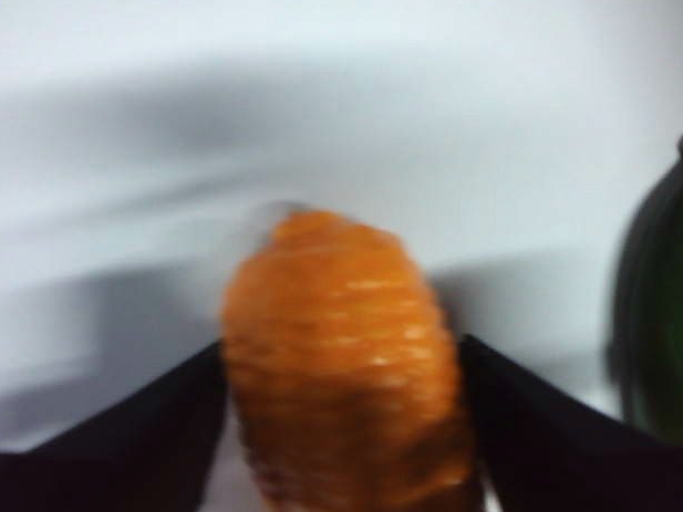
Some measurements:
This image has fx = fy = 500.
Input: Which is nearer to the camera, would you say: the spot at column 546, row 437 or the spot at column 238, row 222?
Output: the spot at column 546, row 437
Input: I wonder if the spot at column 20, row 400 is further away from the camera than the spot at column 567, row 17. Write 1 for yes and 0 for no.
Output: 0
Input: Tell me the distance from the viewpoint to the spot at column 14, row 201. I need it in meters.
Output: about 0.145 m
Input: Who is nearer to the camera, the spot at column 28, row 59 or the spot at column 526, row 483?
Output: the spot at column 526, row 483
